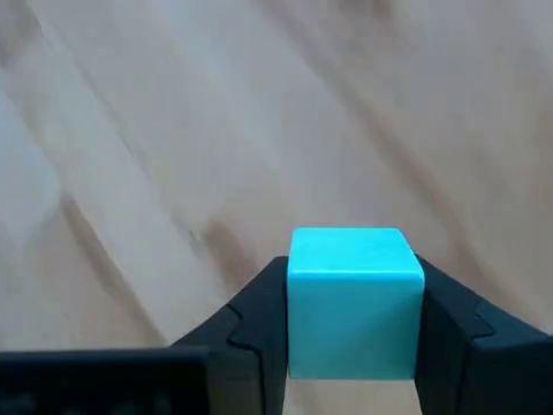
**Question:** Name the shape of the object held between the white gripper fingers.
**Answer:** The fingers are black; it's a cube

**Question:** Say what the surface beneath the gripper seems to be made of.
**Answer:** Light-coloured wood

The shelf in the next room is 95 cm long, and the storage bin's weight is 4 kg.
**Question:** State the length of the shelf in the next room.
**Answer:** 95 cm

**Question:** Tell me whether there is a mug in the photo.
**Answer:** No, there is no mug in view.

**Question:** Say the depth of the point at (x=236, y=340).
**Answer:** 6.2 centimetres.

